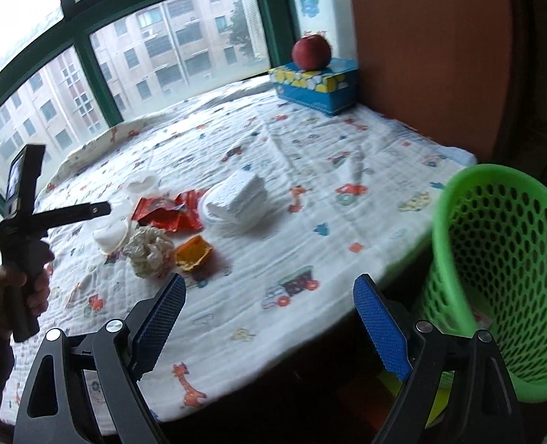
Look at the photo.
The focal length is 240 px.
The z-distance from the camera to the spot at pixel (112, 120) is 22.8 in.
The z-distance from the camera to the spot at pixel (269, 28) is 24.7 in.
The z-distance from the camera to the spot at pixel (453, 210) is 8.3 in.
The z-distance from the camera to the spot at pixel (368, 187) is 11.2 in.
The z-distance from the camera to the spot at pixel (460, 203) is 8.3 in.
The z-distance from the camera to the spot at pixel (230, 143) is 17.7 in.
